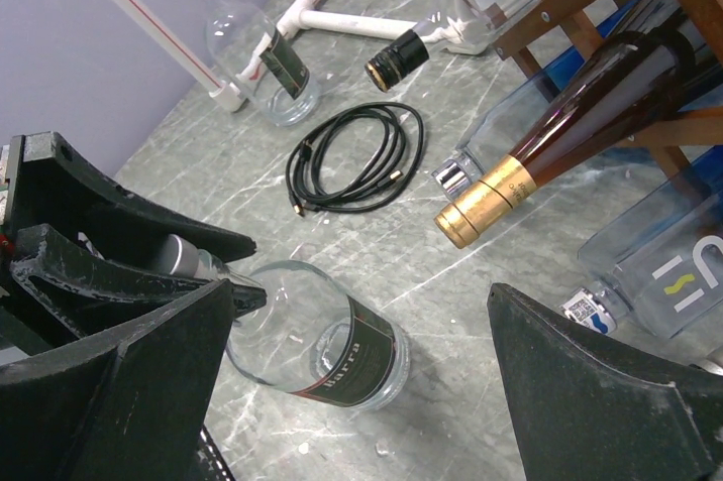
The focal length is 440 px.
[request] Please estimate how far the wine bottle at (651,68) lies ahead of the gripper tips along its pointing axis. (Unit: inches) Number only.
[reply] 5.9
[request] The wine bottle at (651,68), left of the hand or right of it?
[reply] right
